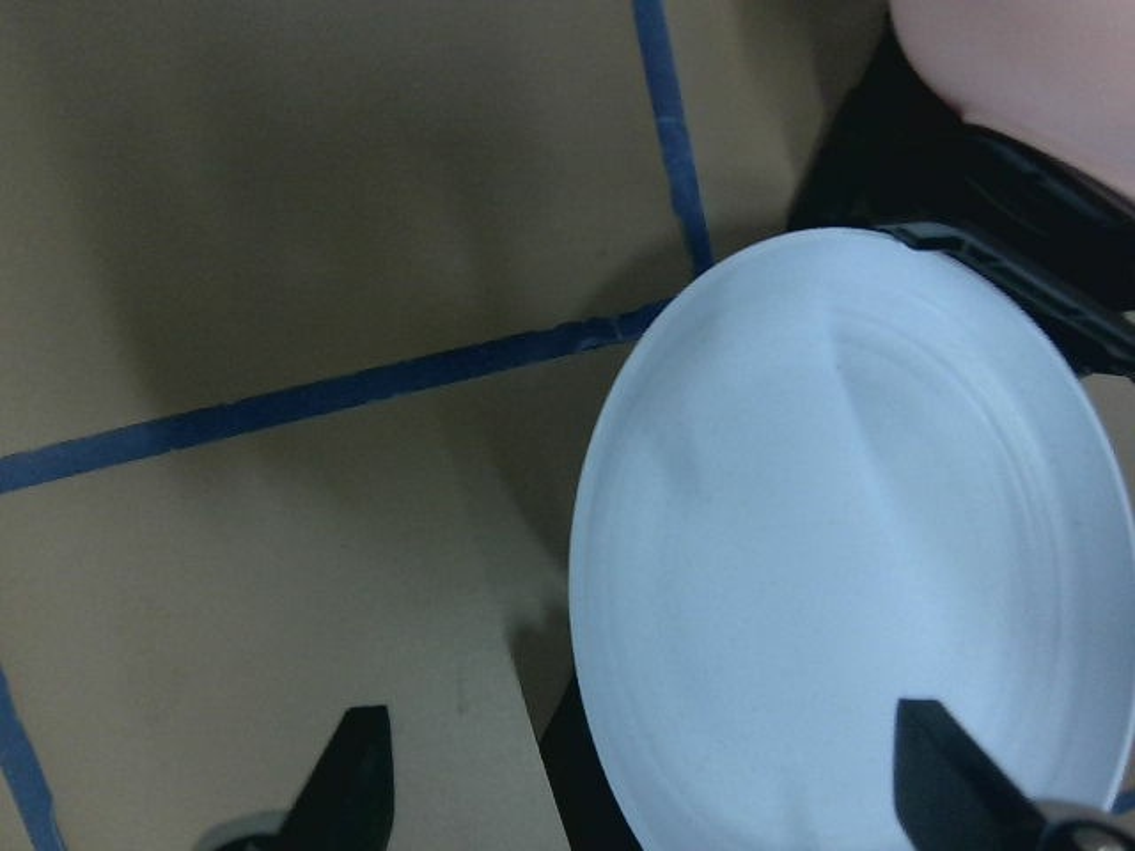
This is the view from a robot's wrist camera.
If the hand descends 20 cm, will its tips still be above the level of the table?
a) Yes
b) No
b
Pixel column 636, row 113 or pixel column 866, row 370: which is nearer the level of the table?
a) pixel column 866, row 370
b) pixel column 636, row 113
b
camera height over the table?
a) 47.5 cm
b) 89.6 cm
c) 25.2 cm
c
